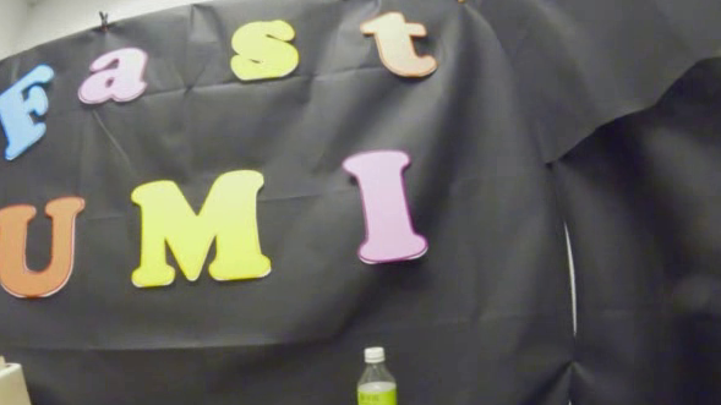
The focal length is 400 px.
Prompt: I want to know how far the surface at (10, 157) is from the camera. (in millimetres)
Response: approximately 862 millimetres

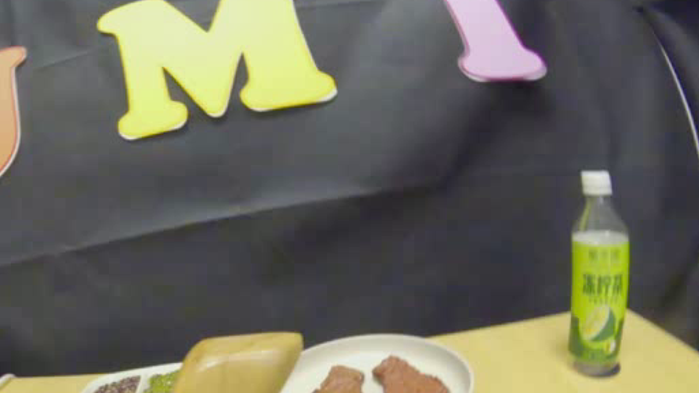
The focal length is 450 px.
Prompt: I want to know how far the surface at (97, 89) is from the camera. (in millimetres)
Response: approximately 629 millimetres

